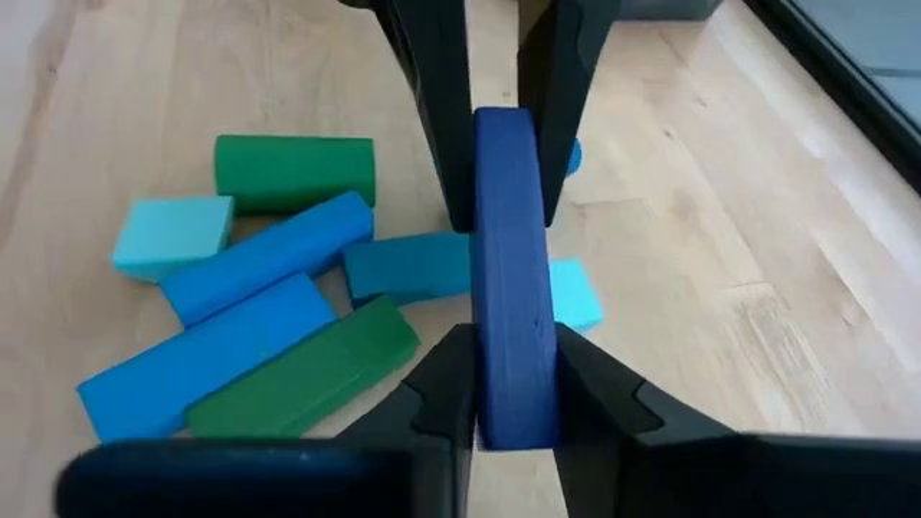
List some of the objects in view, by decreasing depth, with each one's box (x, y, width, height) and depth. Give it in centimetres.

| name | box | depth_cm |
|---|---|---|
| light turquoise block | [550, 259, 53, 73] | 18.3 |
| blue wooden block | [344, 232, 127, 74] | 18.1 |
| green wooden block | [214, 135, 162, 78] | 17.7 |
| blue wooden block | [160, 191, 213, 136] | 16.9 |
| blue wooden block | [111, 196, 122, 86] | 16.4 |
| green wooden block | [184, 296, 235, 141] | 14.8 |
| blue wooden block | [78, 275, 257, 168] | 13.8 |
| blue wooden block | [471, 108, 87, 342] | 9.1 |

